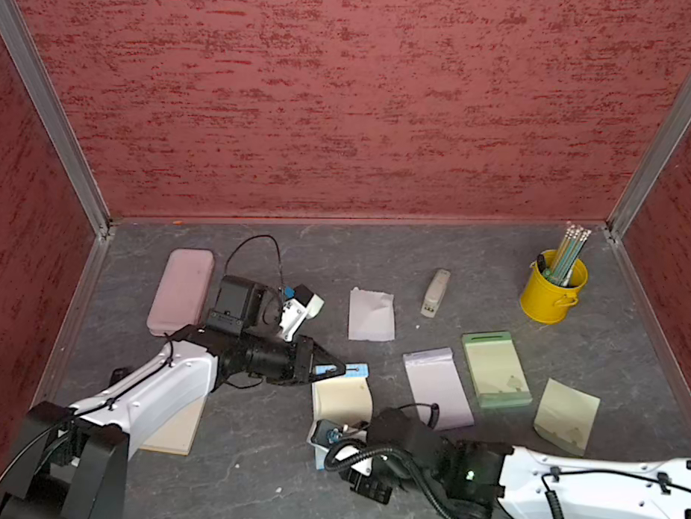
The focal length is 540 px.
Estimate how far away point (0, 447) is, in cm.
91.5
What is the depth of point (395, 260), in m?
1.165
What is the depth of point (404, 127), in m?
1.060
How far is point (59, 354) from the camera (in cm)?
106.8
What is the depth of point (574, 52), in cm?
94.7
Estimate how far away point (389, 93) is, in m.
1.005
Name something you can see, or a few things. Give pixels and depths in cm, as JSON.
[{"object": "yellow pencil cup", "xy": [544, 301], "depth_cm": 101.8}, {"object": "bundle of pencils", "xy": [573, 238], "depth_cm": 97.9}]
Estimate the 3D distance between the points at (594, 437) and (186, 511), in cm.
68.3
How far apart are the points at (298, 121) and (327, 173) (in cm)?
14.2
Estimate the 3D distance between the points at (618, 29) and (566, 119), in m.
0.179
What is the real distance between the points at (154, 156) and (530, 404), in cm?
88.2
